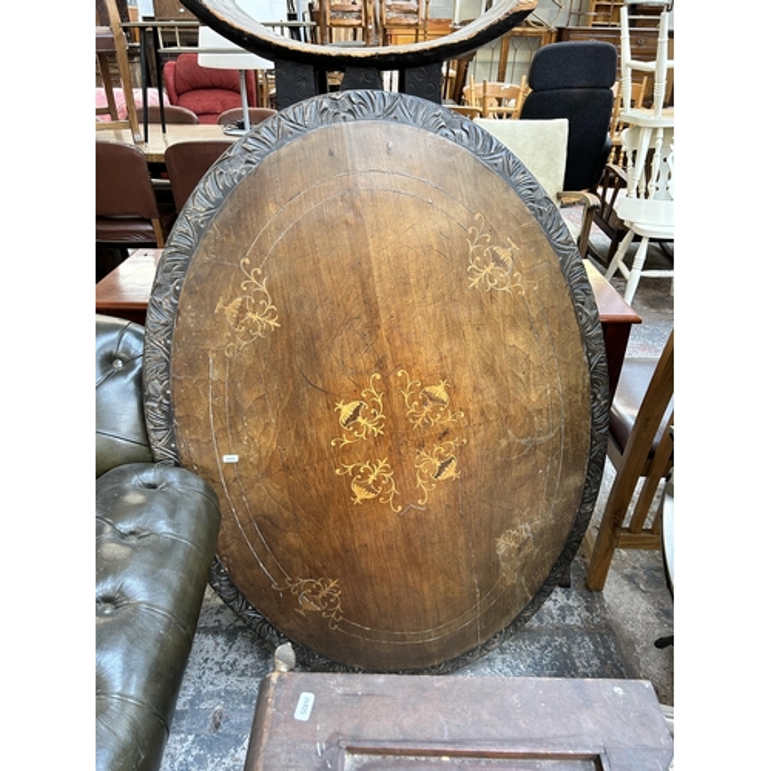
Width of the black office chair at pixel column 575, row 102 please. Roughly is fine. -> 48 centimetres
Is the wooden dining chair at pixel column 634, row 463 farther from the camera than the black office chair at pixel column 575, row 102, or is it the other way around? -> the black office chair
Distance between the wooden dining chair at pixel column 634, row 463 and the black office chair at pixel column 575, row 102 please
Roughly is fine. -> 297 centimetres
